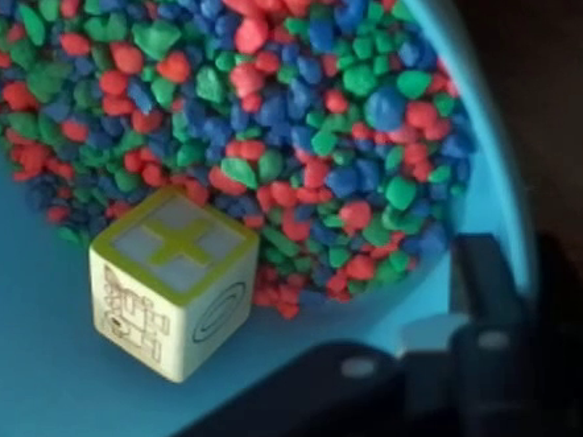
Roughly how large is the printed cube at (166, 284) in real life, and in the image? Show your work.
Real size ≈ 4.3 cm
Opposite edges: (122, 351), (215, 211)
Apparent size = √((215 - 122)² + (351 - 211)²) = 168 px
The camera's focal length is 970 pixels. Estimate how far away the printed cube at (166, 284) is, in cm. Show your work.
Depth = focal length × real size / apparent size = 970 × 4.3 / 168 = 24.8 cm
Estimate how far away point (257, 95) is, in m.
0.229
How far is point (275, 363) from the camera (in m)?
0.255
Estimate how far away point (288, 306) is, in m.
0.259
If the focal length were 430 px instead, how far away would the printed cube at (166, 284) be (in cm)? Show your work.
Depth = focal length × real size / apparent size = 430 × 4.3 / 168 = 11.0 cm
